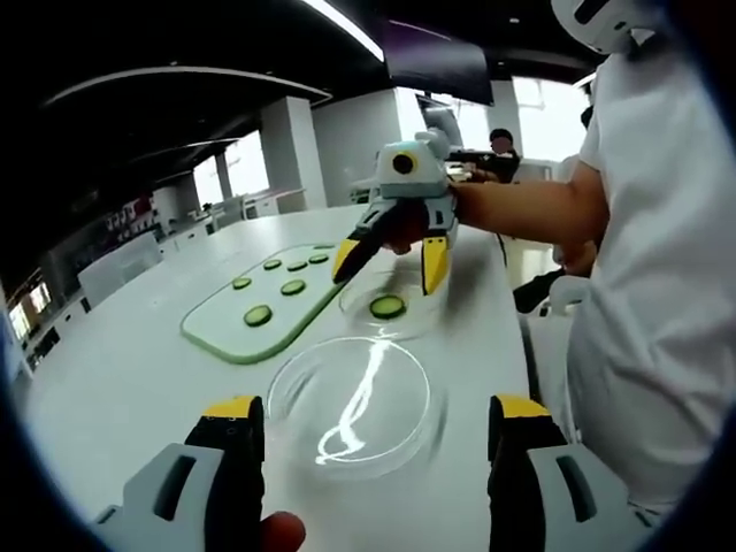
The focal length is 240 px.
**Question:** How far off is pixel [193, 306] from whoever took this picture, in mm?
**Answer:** About 294mm

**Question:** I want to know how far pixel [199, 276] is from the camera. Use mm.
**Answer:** About 421mm

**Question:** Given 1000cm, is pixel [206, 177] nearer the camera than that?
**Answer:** Yes

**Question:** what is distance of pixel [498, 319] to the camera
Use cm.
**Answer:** About 19.5cm

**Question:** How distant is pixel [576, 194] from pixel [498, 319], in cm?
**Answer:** About 23.5cm

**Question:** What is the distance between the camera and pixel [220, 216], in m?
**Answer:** About 2.185m

